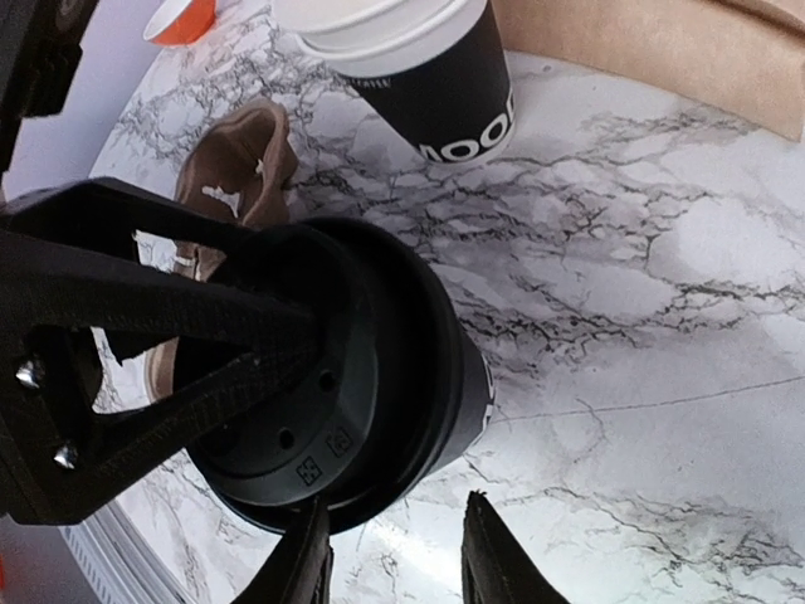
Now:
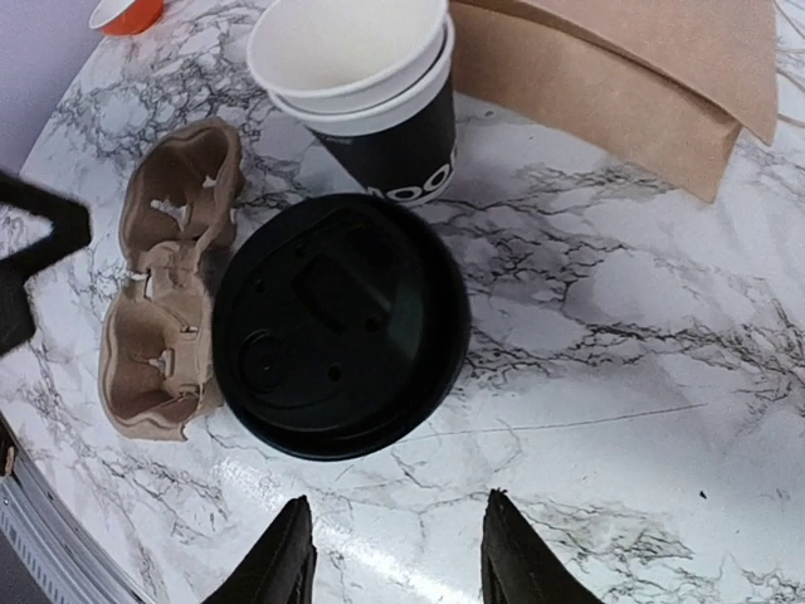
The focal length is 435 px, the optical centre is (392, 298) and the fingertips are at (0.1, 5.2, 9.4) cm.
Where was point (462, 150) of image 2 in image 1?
[521, 105]
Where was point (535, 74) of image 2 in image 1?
[590, 19]
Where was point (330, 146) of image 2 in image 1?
[369, 96]
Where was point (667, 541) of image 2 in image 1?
[774, 546]
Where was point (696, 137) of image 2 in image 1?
[771, 68]
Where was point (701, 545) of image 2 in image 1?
out of view
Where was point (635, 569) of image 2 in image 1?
[737, 581]
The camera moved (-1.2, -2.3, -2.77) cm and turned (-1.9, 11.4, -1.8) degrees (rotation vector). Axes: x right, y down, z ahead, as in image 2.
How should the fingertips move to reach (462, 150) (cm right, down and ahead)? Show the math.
Same point in image 1: (521, 105)
Lens distortion: too large to triangulate
Depth ≈ 26.4 cm
Right of the camera ≈ 4.5 cm
Down from the camera ≈ -9.4 cm
From the fingertips = (right, down, depth) - fingertips = (4.5, -9.4, 26.4) - (0.1, 5.2, 9.4) = (4.4, -14.6, 17.0) cm
Is that point where the fingertips would close? no
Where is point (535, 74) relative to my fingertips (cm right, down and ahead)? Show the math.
Same point in image 1: (590, 19)
Lens distortion: too large to triangulate
Depth ≈ 23.7 cm
Right of the camera ≈ 8.9 cm
Down from the camera ≈ -13.9 cm
From the fingertips = (right, down, depth) - fingertips = (8.9, -13.9, 23.7) - (0.1, 5.2, 9.4) = (8.8, -19.1, 14.3) cm
Is that point where the fingertips would close? no
